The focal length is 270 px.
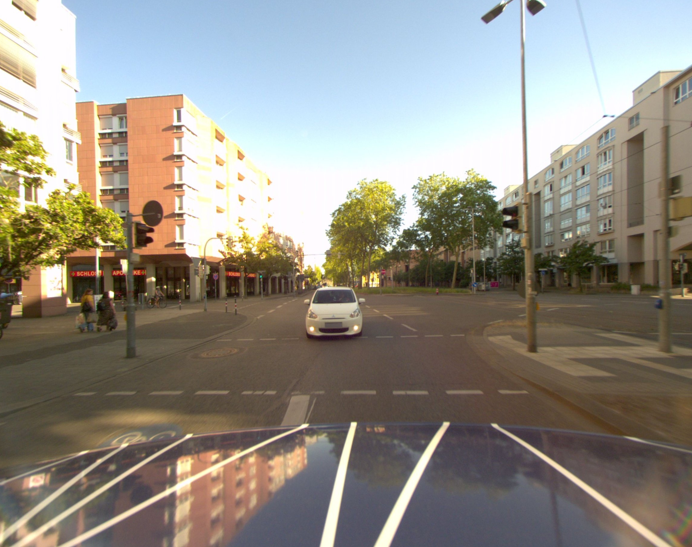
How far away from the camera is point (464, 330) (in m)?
8.82

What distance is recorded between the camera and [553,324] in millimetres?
9644

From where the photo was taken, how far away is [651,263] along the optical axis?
27415 mm

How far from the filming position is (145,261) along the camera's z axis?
1180 inches

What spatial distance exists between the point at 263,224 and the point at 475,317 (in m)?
40.0

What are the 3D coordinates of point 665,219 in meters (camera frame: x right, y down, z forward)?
(6.20, -1.03, 5.16)

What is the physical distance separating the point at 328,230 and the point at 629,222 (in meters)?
46.2

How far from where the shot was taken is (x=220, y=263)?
112 ft

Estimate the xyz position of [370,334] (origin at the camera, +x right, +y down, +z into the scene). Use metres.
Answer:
(0.83, 1.99, 8.79)

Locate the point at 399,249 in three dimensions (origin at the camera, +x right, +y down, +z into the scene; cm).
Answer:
(1333, -573, 6712)

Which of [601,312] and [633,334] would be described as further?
[601,312]

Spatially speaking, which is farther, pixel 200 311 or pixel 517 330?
pixel 200 311

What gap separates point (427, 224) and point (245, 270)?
2956 cm

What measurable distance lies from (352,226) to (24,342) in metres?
36.2

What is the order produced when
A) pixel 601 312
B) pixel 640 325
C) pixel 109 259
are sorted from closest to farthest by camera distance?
1. pixel 640 325
2. pixel 601 312
3. pixel 109 259

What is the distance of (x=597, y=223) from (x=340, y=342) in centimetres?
4308

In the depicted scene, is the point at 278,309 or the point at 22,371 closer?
the point at 22,371

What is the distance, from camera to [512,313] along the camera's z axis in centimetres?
1313

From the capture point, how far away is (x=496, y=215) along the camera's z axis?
37.1 metres

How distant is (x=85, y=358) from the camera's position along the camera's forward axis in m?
7.08

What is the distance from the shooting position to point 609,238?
32634 millimetres

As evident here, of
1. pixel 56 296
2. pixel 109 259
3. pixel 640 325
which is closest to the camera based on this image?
pixel 640 325

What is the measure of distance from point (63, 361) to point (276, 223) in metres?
48.3
